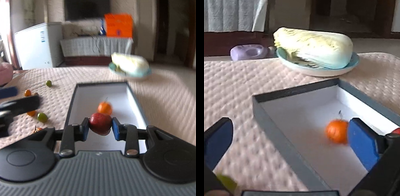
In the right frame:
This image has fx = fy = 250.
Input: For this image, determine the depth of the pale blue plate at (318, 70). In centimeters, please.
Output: I'd estimate 53 cm.
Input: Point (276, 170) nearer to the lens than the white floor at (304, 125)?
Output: yes
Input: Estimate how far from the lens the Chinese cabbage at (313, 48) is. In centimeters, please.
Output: Approximately 57 cm.
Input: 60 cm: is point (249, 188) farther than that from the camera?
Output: no
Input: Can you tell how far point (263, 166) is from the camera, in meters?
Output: 0.31 m from the camera.
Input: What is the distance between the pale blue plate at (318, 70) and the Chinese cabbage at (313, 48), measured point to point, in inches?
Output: About 3 in, straight-line.
